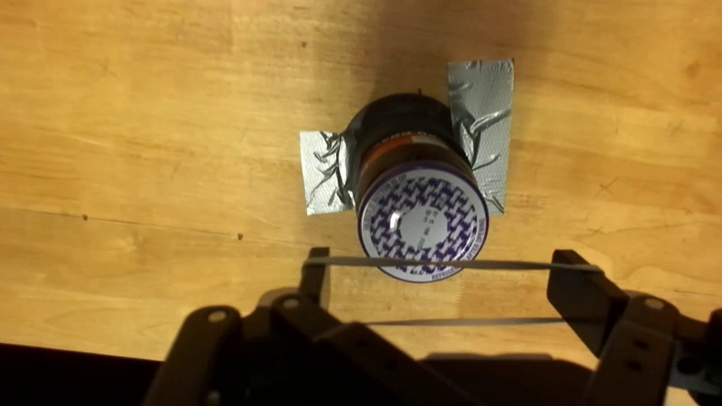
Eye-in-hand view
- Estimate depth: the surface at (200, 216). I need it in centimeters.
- About 35.6 cm
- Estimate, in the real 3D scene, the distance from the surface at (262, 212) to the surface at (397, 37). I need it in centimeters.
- About 17.8 cm
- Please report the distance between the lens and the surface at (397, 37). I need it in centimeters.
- About 30.1 cm
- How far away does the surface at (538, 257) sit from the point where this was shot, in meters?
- About 0.363 m
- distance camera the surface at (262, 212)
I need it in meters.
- About 0.354 m
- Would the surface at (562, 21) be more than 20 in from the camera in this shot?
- No
